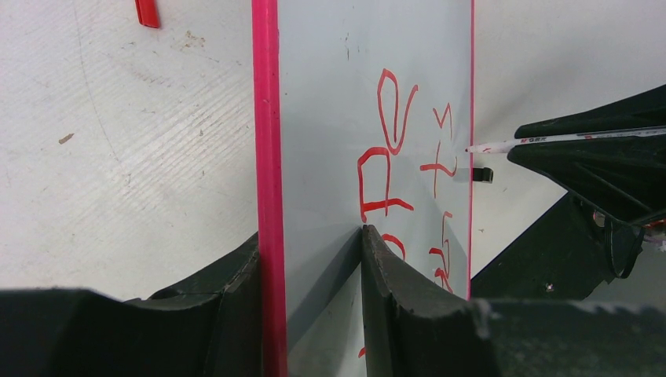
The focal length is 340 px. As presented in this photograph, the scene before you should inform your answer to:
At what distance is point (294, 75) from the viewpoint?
0.106m

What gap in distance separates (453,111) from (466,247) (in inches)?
5.27

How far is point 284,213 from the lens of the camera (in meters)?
0.105

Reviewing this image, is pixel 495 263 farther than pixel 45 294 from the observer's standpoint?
Yes

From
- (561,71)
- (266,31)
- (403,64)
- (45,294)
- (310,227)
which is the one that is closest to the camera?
(45,294)

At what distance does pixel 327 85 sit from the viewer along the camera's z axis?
0.397 feet

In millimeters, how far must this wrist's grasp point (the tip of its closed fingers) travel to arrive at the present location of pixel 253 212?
167

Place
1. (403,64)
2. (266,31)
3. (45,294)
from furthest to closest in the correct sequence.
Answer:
(403,64) > (266,31) > (45,294)

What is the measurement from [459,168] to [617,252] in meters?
0.280

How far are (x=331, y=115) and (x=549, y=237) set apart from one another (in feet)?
1.222

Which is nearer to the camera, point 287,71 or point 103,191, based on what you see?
point 287,71

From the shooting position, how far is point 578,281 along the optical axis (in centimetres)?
40.5

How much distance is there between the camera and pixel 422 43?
20.0cm

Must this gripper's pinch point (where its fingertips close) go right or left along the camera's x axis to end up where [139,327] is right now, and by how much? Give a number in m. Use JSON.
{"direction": "left", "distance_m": 0.020}

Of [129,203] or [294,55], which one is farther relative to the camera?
[129,203]

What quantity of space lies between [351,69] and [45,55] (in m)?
0.256

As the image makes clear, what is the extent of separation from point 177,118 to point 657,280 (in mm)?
602

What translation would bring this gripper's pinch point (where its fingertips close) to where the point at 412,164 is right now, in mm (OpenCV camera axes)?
(52, -33, 45)

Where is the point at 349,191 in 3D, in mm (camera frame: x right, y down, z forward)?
(7, -1, 136)

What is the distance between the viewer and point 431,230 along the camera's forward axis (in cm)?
23.1

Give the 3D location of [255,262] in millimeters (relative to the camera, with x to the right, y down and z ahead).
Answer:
(-22, 20, 99)

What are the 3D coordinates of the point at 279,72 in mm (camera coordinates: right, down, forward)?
(-15, -36, 101)

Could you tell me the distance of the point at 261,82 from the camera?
98 millimetres

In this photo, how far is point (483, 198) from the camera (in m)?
0.359

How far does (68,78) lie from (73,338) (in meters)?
0.299

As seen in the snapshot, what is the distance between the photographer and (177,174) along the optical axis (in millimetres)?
284

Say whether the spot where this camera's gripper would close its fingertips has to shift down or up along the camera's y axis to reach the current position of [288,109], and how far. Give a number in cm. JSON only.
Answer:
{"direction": "up", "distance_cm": 4.2}
